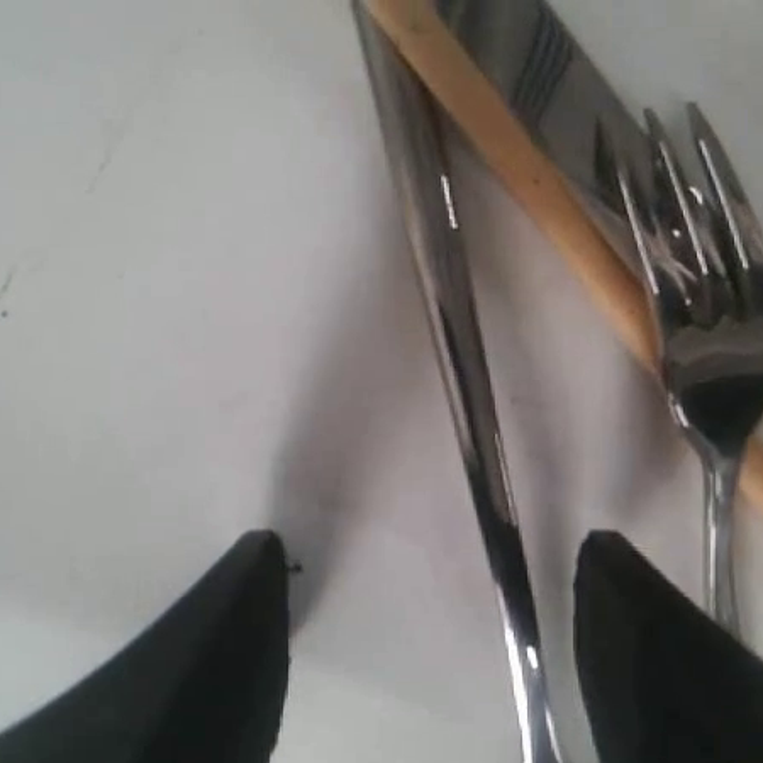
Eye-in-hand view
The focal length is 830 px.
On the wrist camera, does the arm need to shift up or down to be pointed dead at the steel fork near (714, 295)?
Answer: Up.
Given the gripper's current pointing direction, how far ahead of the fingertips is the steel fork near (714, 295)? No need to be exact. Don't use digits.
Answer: Fifteen millimetres.
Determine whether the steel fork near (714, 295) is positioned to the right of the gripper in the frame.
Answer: Yep.
